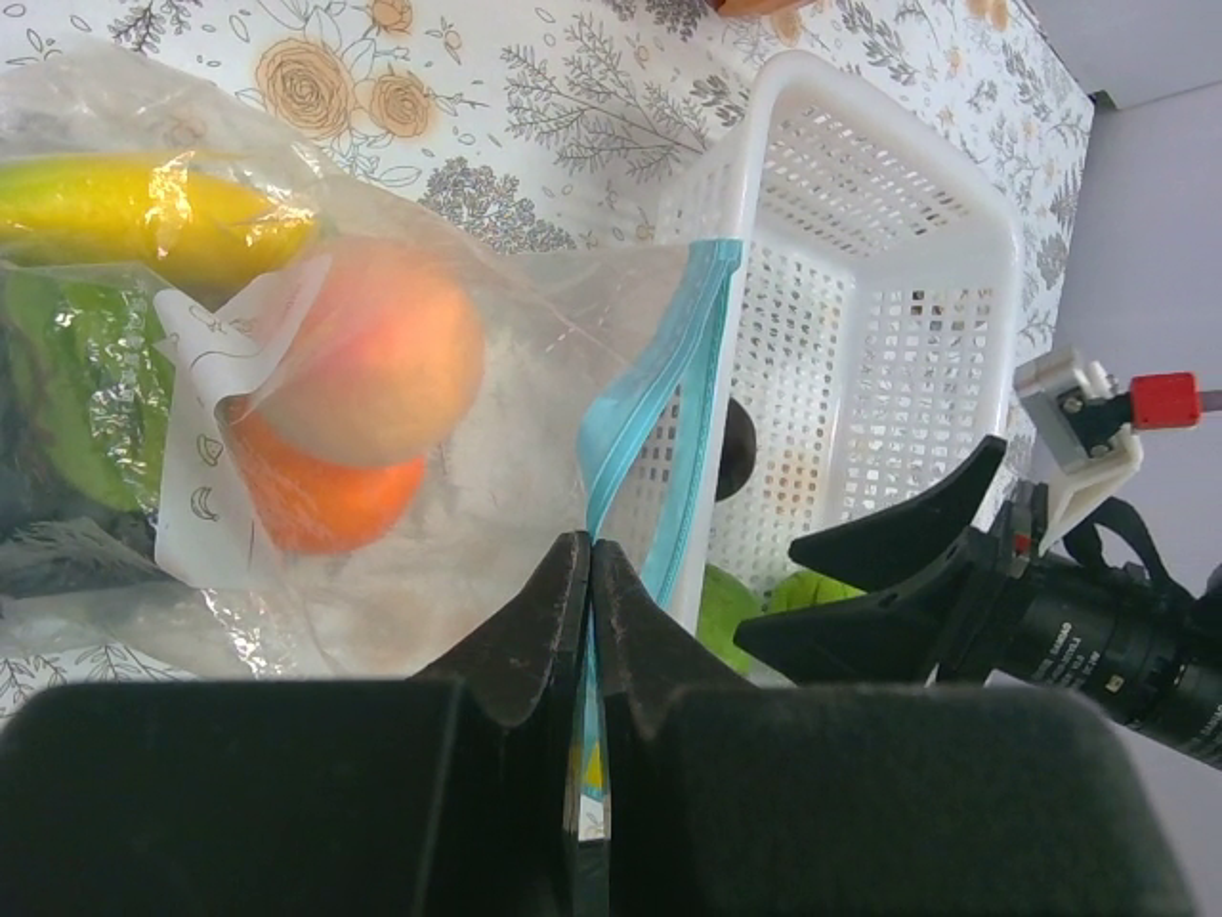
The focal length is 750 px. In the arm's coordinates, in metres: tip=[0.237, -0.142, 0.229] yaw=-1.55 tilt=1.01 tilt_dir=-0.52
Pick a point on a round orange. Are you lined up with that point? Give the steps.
Round orange: pixel (319, 507)
Spot straight below the gripper: (335, 497)
Gap right in the picture ≈ -0.004 m
Gap up in the picture ≈ -0.004 m
Picture right, in the arm's axes = (cos(yaw), sin(yaw)) = (cos(-1.55), sin(-1.55)) = (0.021, -1.000)
Picture up, in the arm's axes = (-sin(yaw), cos(yaw)) = (1.000, 0.021)
Move = gap right · picture right + gap up · picture up = -0.004 · (0.021, -1.000) + (-0.004) · (1.000, 0.021) = (-0.004, 0.004) m
Target = tip + move = (0.237, -0.142) + (-0.004, 0.004) = (0.233, -0.138) m
Length of the move = √((-0.004)² + 0.004²) = 0.006 m
Lined up (within 0.02 m)? 0.006 < 0.02, so yes
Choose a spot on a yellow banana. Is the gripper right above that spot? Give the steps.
Yellow banana: pixel (210, 234)
Spot straight below the gripper: (335, 497)
Gap right in the picture ≈ -0.037 m
Gap up in the picture ≈ 0.083 m
Picture right, in the arm's axes = (cos(yaw), sin(yaw)) = (cos(-1.55), sin(-1.55)) = (0.021, -1.000)
Picture up, in the arm's axes = (-sin(yaw), cos(yaw)) = (1.000, 0.021)
Move = gap right · picture right + gap up · picture up = -0.037 · (0.021, -1.000) + 0.083 · (1.000, 0.021) = (0.082, 0.039) m
Target = tip + move = (0.237, -0.142) + (0.082, 0.039) = (0.319, -0.103) m
Length of the move = √(0.082² + 0.039²) = 0.091 m
Lined up (within 0.02 m)? 0.091 ≥ 0.02, so no
